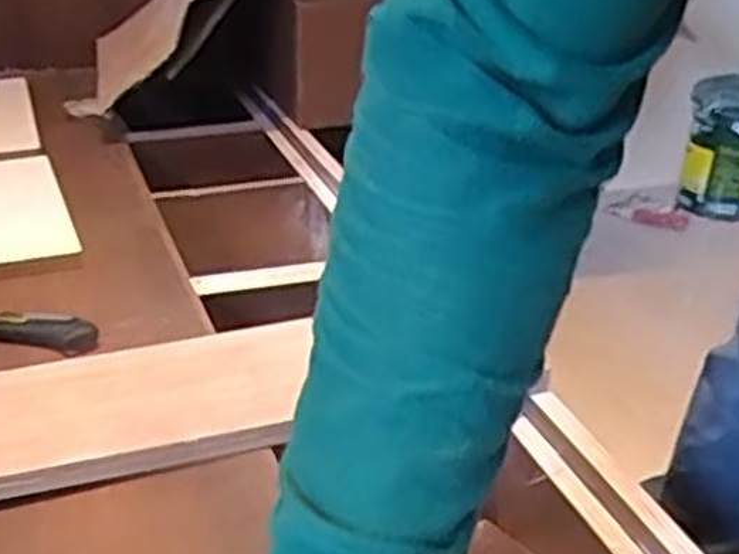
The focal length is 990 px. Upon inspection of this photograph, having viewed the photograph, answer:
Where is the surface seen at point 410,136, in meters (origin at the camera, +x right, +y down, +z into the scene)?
(0.013, -0.047, 0.349)

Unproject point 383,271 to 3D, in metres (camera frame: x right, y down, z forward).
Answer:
(0.004, -0.001, 0.355)

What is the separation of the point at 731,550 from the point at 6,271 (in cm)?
74.1

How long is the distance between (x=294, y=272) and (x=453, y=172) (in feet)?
2.466

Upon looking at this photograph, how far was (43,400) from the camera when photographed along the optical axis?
2.480ft

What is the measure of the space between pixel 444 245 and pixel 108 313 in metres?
0.631

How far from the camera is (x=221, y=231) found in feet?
4.099

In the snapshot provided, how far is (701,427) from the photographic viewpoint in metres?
0.806

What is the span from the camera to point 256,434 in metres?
0.731

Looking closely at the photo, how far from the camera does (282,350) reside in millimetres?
819

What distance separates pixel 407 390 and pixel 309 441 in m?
0.041

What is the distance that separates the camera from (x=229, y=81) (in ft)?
4.879

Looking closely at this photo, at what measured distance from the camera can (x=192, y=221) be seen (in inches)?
49.41

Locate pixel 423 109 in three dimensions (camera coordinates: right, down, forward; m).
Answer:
(0.017, -0.055, 0.347)

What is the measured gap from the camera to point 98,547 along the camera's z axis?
24.68 inches

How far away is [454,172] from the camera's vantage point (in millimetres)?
344
